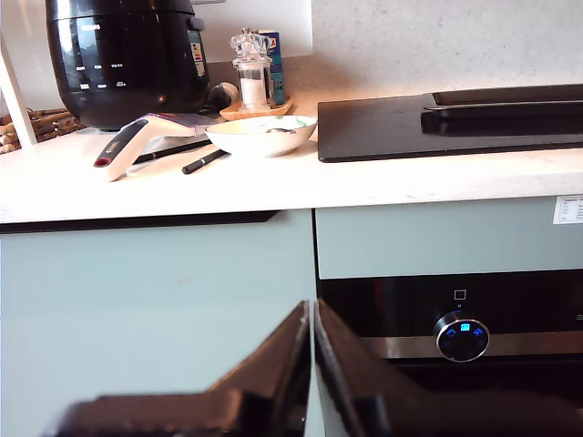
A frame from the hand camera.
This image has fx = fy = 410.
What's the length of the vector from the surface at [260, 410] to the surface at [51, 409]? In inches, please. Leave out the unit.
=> 24
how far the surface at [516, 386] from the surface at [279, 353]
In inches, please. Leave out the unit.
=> 19
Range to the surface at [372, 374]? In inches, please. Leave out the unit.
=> 3
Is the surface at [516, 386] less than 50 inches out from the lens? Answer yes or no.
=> yes
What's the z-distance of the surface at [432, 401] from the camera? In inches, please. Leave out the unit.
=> 2
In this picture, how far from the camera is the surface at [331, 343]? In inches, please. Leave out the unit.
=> 4
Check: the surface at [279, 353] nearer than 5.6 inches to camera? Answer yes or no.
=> yes
